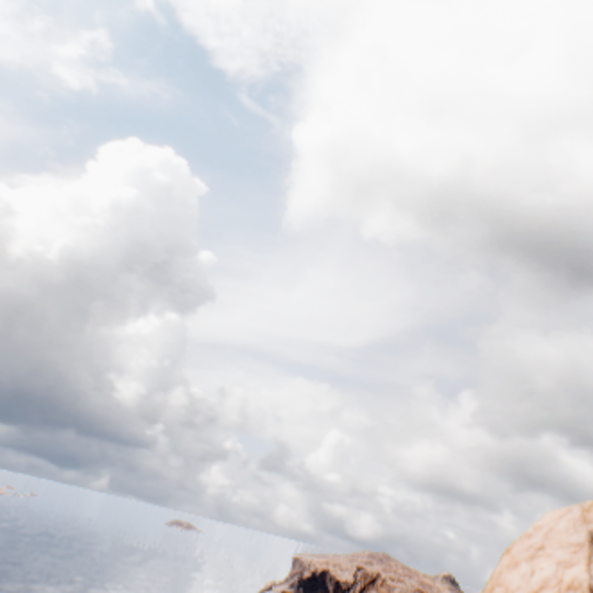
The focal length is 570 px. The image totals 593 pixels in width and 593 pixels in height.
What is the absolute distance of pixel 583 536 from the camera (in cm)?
4446

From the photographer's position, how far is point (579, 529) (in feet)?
149

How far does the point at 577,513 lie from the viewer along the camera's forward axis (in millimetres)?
46933

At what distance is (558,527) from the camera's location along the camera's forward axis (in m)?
47.0

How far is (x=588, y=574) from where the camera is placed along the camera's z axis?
4143 cm

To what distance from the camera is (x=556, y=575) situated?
43332 mm
